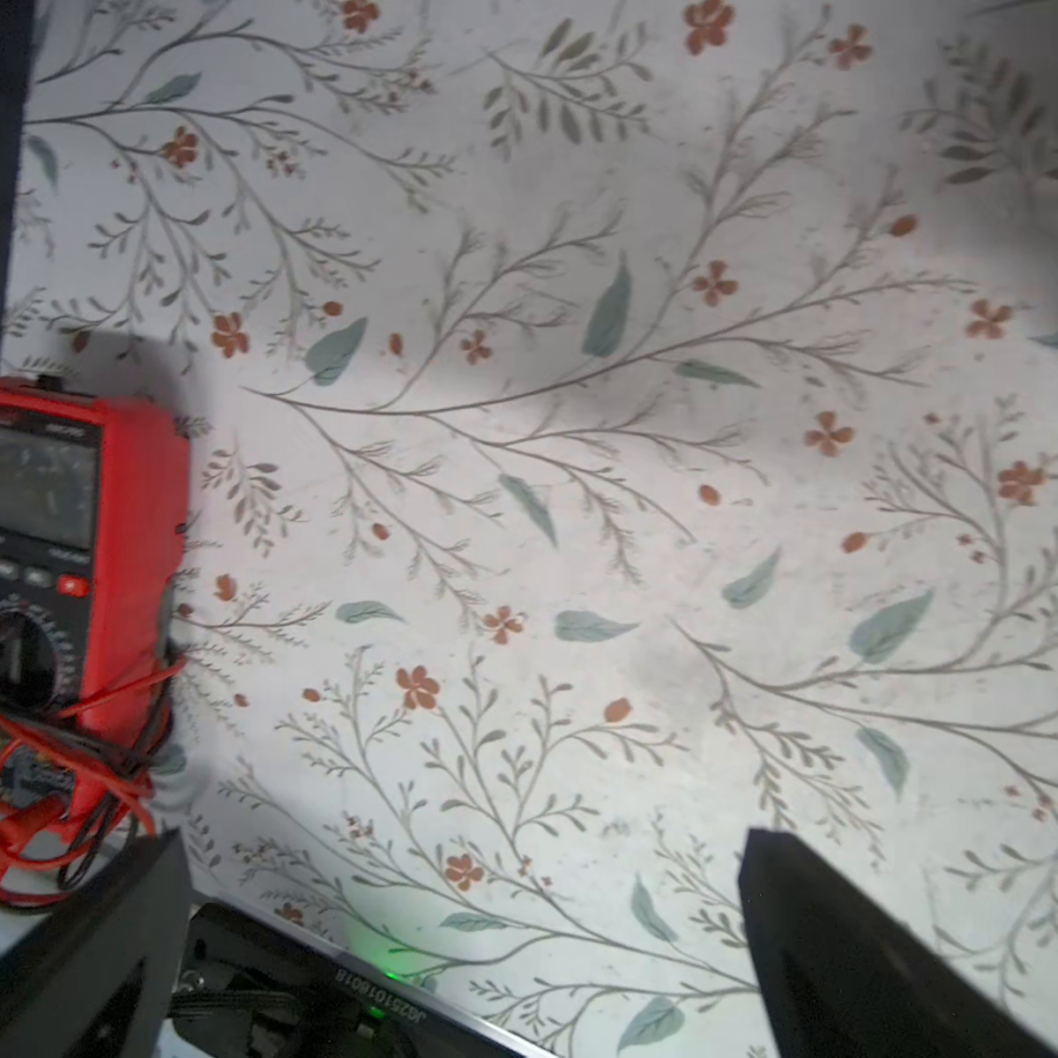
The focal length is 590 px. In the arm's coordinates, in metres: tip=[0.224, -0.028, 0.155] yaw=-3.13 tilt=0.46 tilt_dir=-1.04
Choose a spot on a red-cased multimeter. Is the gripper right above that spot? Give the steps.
Red-cased multimeter: pixel (71, 468)
Where the gripper would land: (543, 635)
Gap right in the picture ≈ -0.173 m
Gap up in the picture ≈ 0.062 m
Picture right, in the arm's axes = (cos(yaw), sin(yaw)) = (cos(-3.13), sin(-3.13)) = (-1.000, -0.012)
Picture up, in the arm's axes = (-sin(yaw), cos(yaw)) = (0.012, -1.000)
Move = gap right × picture right + gap up × picture up = -0.173 × (-1.000, -0.012) + 0.062 × (0.012, -1.000) = (0.174, -0.060) m
Target = tip + move = (0.224, -0.028) + (0.174, -0.060) = (0.398, -0.088) m
Length of the move = √(0.174² + (-0.060)²) = 0.184 m
Lined up (within 0.02 m)? 0.184 ≥ 0.02, so no
